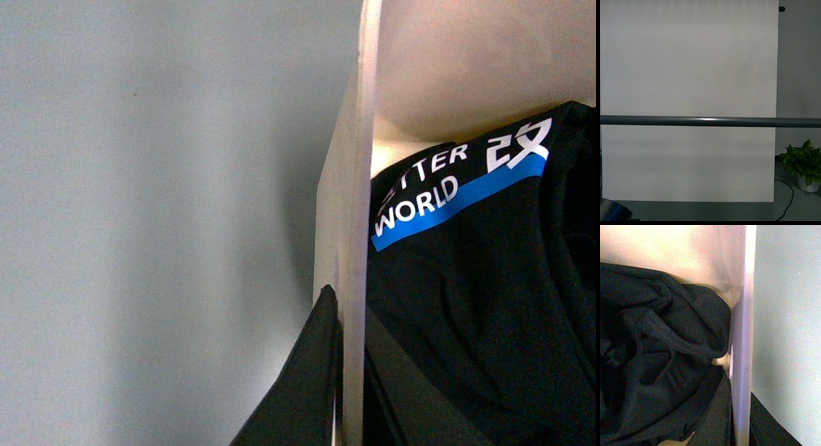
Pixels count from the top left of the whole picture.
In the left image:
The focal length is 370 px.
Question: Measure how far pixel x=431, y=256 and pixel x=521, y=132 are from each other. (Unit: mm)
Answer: I'd say 93 mm.

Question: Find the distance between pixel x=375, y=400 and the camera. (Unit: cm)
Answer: Maybe 6.7 cm.

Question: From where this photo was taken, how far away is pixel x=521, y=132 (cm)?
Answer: Somewhere near 22.4 cm.

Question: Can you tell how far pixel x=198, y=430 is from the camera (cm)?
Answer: Maybe 37.2 cm.

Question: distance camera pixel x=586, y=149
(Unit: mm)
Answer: Close to 223 mm.

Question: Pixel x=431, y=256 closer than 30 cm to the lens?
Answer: yep

